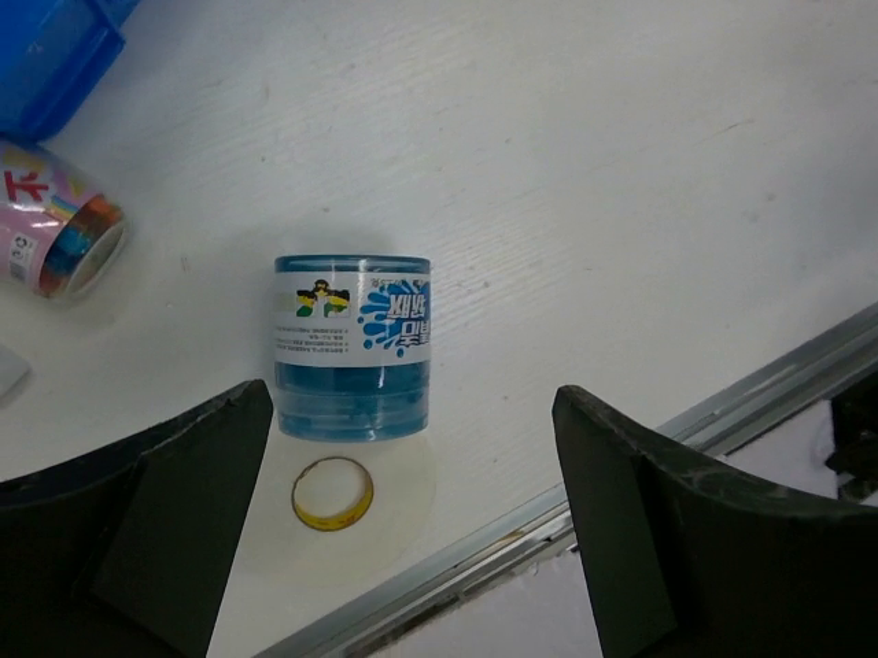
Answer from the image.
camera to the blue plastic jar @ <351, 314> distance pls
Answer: approximately 19.7 centimeters
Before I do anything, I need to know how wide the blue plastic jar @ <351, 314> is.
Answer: approximately 6.0 centimeters
